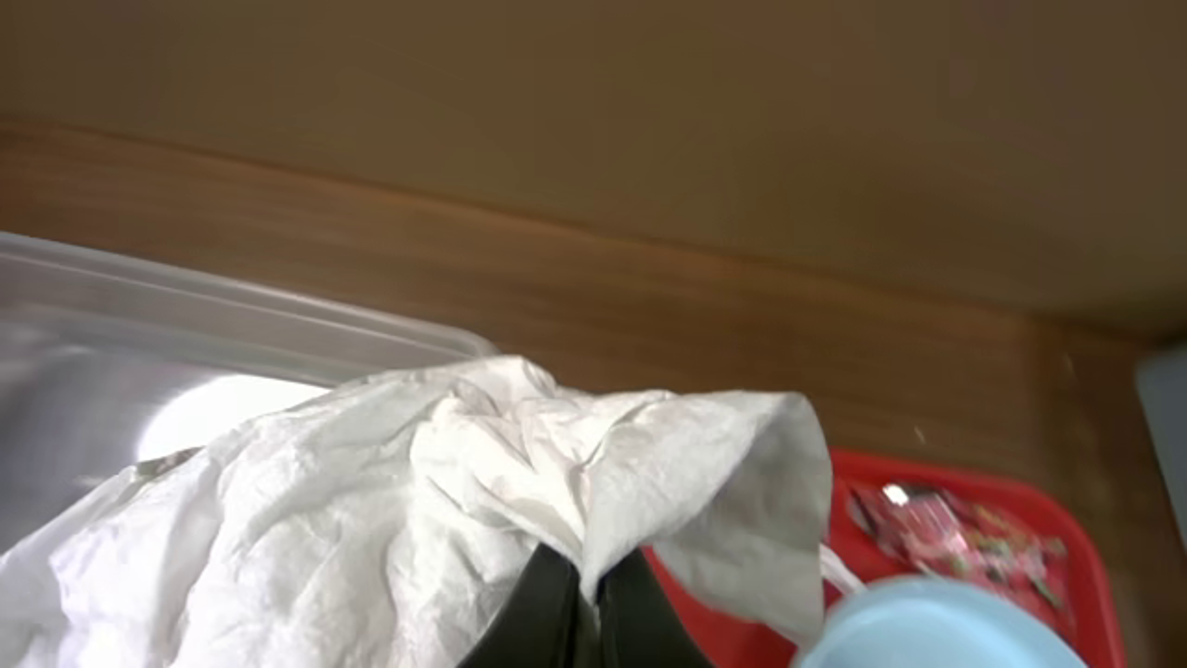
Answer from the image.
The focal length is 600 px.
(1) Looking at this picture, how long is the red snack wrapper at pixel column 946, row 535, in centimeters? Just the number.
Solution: 12.4
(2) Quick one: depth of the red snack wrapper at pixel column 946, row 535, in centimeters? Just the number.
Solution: 34.0
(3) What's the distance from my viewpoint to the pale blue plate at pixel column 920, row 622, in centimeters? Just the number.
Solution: 32.4
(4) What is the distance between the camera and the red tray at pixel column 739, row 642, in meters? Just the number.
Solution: 0.316
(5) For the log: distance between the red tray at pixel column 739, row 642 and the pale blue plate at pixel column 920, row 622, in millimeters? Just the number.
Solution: 102
